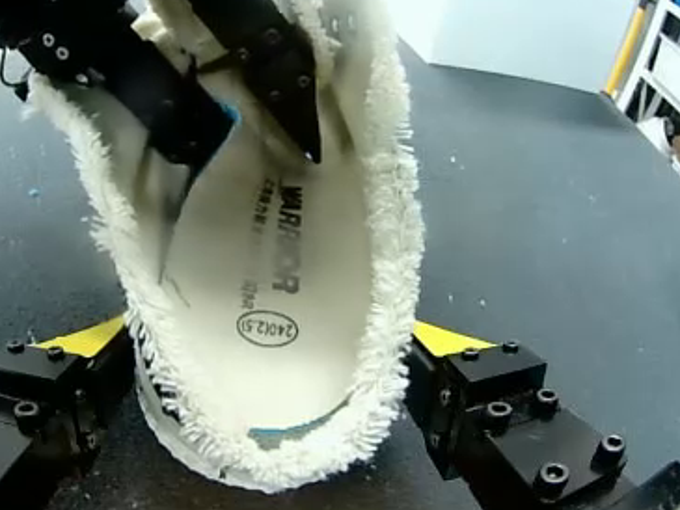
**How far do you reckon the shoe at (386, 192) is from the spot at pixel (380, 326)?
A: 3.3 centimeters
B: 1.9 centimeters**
A: 3.3 centimeters

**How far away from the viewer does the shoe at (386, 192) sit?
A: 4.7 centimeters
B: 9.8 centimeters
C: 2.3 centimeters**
B: 9.8 centimeters

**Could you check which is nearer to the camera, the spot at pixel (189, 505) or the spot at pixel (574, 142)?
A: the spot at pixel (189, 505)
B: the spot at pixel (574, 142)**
A: the spot at pixel (189, 505)

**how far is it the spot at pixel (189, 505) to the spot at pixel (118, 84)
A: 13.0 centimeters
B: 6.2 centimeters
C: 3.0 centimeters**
A: 13.0 centimeters

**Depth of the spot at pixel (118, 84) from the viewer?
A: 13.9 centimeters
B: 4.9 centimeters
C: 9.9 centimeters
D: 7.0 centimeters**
C: 9.9 centimeters

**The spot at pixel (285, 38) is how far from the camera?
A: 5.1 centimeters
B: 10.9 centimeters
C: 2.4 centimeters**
B: 10.9 centimeters

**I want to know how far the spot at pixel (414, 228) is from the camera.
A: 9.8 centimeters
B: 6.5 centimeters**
A: 9.8 centimeters

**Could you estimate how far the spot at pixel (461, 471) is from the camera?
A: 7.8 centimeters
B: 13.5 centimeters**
A: 7.8 centimeters

